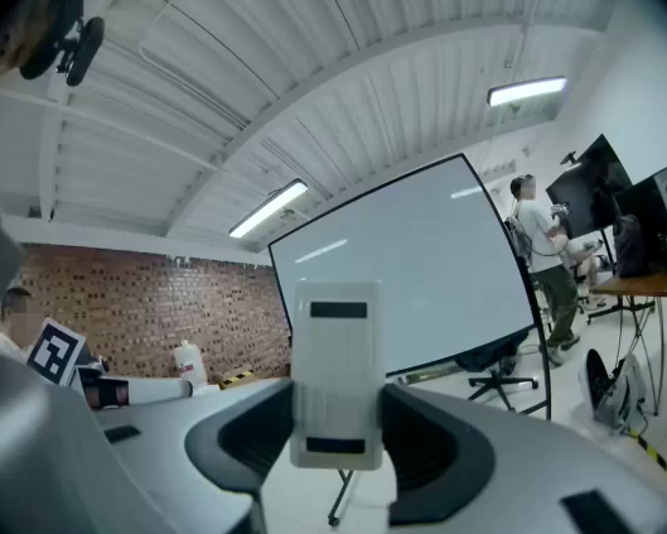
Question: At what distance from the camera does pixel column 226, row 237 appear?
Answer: 303.0 cm.

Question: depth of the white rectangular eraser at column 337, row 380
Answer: 9.3 cm.

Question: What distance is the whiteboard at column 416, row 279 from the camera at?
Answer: 84.4 cm.

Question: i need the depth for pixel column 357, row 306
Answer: 10.3 cm.

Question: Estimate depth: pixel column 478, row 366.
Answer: 106.7 cm.

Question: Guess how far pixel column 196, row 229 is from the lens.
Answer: 250.2 cm.

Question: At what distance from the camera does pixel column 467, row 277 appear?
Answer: 74.1 cm.

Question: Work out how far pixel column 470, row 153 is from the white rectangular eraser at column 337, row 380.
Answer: 392.6 cm.

